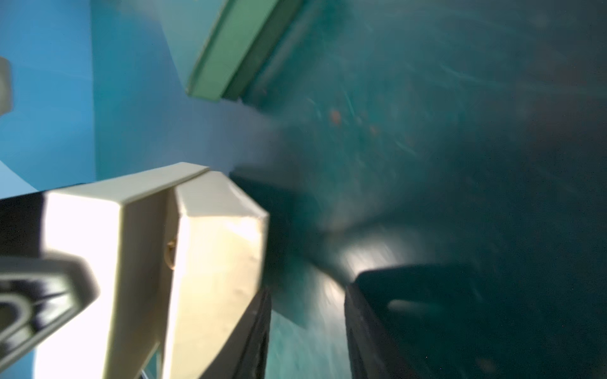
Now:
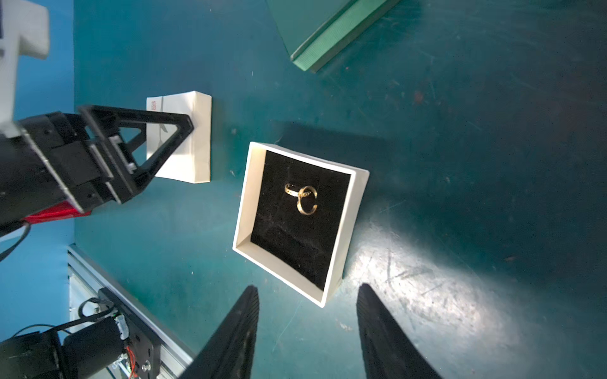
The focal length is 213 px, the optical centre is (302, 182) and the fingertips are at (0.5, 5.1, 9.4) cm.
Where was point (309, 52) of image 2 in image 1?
[205, 82]
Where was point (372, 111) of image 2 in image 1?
[289, 141]
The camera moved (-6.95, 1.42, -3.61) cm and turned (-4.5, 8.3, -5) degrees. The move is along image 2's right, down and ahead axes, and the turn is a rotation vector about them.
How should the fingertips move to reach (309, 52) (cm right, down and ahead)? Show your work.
Match in image 1: (205, 82)
Lens distortion: small
With the camera's turn undone = (205, 82) rotated by (4.5, -8.3, 5) degrees = (171, 41)
Parallax in x = 171 − 309 = -138 px
Pixels from centre = 171 − 302 = -131 px
Depth = (focal length × move right − pixels from centre × move ahead) ÷ parallax = (213 × (-6.95) − (-131) × (-3.61)) ÷ (-138) = (-1480.35 − 472.91) ÷ (-138) = -1953.26 ÷ (-138) = 14.2 cm
Right of the camera ≈ 0.5 cm
Down from the camera ≈ -8.1 cm
From the fingertips = (right, down, depth) − fingertips = (0.5, -8.1, 14.2) − (0.5, 5.1, 9.4) = (0.0, -13.2, 4.8) cm
Is that point where the fingertips would close? no
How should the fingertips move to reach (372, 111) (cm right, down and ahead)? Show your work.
Match in image 1: (289, 141)
Lens distortion: small
With the camera's turn undone = (289, 141) rotated by (4.5, -8.3, 5) degrees = (262, 120)
Parallax in x = 262 − 372 = -110 px
Pixels from centre = 262 − 302 = -40 px
Depth = (focal length × move right − pixels from centre × move ahead) ÷ parallax = (213 × (-6.95) − (-40) × (-3.61)) ÷ (-110) = (-1480.35 − 144.4) ÷ (-110) = -1624.75 ÷ (-110) = 14.8 cm
Right of the camera ≈ 4.8 cm
Down from the camera ≈ -4.6 cm
From the fingertips = (right, down, depth) − fingertips = (4.8, -4.6, 14.8) − (0.5, 5.1, 9.4) = (4.3, -9.7, 5.4) cm
Is that point where the fingertips would close? no
